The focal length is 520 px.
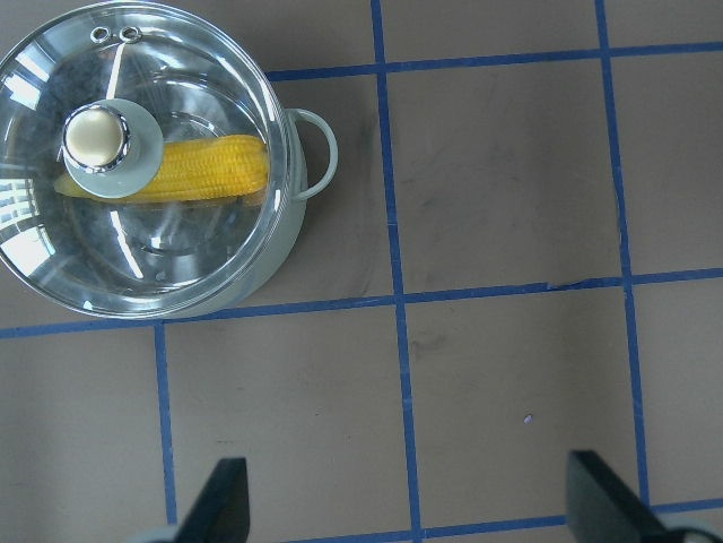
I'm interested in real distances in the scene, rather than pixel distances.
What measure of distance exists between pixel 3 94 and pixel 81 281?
0.499 feet

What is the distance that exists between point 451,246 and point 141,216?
0.294m

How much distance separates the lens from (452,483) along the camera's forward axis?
0.531 metres

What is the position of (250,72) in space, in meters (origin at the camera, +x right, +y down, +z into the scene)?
(-0.091, -0.150, 0.401)

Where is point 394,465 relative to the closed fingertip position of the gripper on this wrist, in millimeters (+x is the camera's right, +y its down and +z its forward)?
(16, 140, 370)

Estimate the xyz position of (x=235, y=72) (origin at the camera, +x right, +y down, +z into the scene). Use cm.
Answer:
(-10.4, -15.3, 41.0)

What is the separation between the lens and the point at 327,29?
533 millimetres

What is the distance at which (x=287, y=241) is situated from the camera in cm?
47.6

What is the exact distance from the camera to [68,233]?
433 mm

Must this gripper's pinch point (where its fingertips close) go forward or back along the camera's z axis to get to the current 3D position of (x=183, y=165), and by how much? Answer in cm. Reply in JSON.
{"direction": "forward", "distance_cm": 27.5}

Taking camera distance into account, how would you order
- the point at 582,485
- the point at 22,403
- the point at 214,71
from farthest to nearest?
the point at 22,403, the point at 214,71, the point at 582,485

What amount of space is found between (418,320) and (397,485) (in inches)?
6.63

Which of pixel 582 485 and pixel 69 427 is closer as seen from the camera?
pixel 582 485

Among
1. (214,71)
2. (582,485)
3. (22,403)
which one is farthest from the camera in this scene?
(22,403)

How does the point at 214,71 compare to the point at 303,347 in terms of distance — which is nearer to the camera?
the point at 214,71

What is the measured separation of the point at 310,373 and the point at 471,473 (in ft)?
0.634

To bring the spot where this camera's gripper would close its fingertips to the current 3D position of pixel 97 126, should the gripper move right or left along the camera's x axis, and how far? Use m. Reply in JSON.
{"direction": "left", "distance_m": 0.187}

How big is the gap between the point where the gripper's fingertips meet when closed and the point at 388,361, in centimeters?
37.3

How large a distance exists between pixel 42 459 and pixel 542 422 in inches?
19.95

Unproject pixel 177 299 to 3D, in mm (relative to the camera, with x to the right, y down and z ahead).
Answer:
(-145, 24, 397)

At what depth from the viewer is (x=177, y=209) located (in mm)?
452

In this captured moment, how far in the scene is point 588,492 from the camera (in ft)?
0.435

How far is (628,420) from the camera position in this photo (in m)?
0.537

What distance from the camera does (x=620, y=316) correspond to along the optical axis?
538 mm

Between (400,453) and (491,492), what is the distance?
0.335ft

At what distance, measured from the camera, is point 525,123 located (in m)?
0.538

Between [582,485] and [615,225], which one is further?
[615,225]
